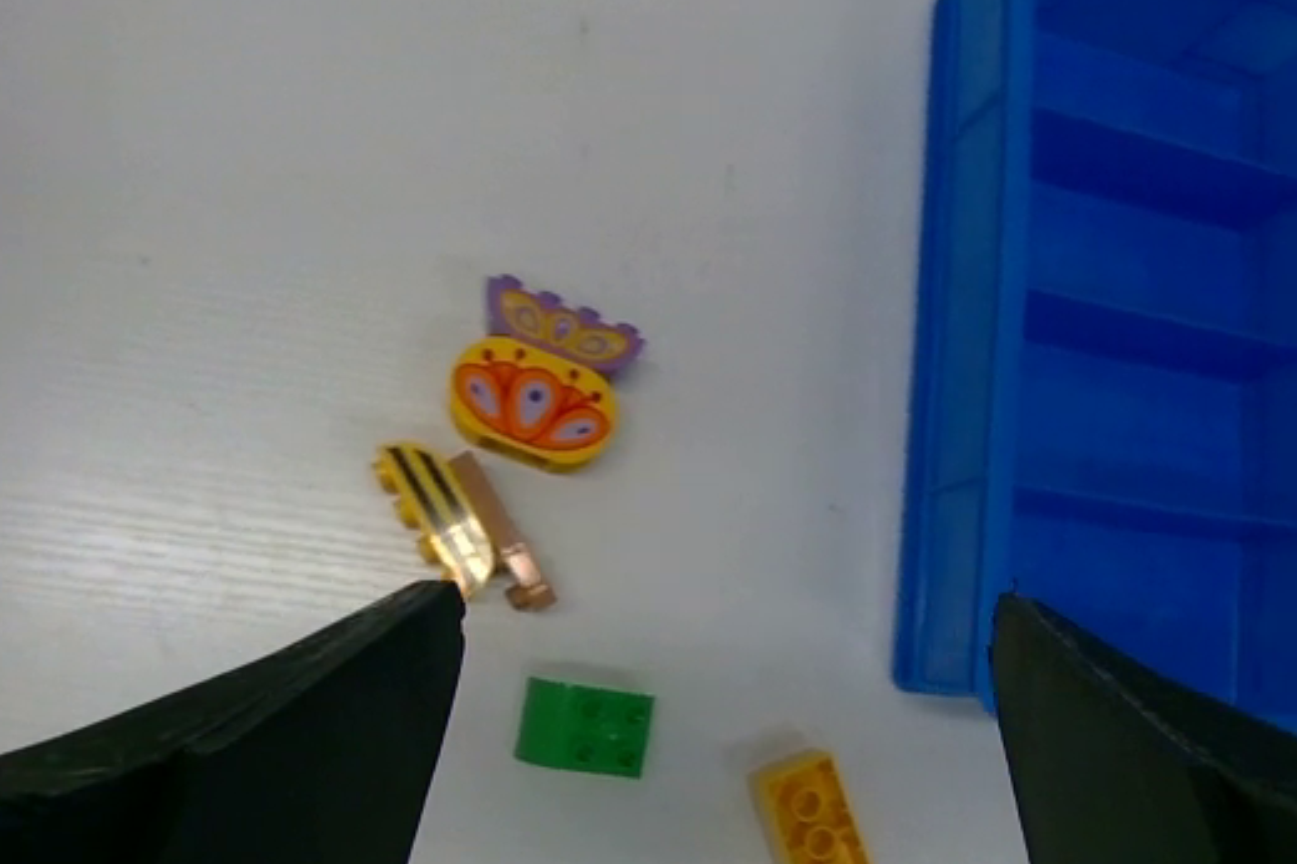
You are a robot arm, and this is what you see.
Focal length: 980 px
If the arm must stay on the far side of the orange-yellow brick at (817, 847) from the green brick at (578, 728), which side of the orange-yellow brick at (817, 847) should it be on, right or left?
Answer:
right
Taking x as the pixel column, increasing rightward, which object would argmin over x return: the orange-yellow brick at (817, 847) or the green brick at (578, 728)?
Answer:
the green brick
